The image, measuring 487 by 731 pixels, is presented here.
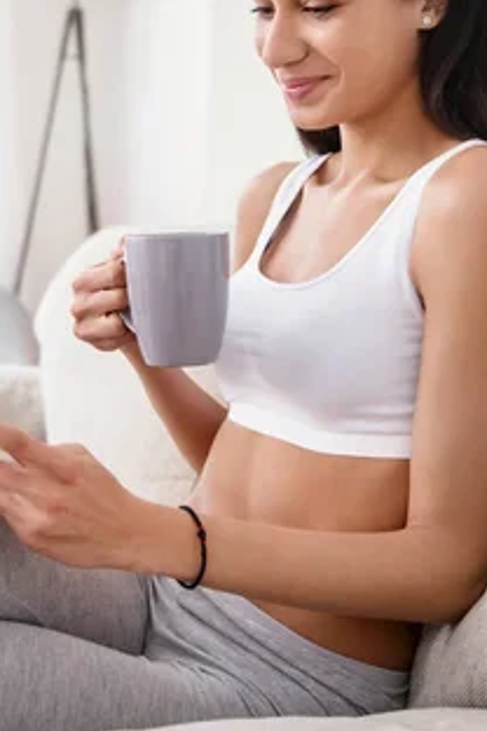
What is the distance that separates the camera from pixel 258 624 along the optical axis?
50.5 inches

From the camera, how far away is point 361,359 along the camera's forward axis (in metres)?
1.27

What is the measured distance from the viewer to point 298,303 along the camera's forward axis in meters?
1.33

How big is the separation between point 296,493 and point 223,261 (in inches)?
10.3

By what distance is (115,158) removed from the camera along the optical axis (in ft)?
14.8

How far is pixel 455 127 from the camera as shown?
4.35 feet

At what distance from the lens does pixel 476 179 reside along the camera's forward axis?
1.20m

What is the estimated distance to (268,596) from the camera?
1.18 metres

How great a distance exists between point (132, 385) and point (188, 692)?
0.75m

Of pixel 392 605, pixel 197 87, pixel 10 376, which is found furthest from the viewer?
pixel 197 87

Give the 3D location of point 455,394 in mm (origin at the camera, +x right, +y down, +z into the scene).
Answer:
(163, 22, 1163)

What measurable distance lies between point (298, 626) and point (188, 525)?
185 millimetres

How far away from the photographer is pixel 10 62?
4.20 m

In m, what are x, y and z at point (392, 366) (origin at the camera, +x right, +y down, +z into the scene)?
(0.12, 0.00, 1.26)

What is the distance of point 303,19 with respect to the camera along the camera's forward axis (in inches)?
52.0

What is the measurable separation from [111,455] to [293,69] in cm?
67

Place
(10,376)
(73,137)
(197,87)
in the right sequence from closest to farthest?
(10,376), (197,87), (73,137)

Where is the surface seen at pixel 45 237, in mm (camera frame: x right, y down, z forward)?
(-604, -389, 4500)

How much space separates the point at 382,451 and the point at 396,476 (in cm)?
2

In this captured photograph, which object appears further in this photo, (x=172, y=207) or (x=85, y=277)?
(x=172, y=207)

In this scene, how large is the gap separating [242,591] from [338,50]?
1.58 ft

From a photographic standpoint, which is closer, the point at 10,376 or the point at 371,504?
the point at 371,504
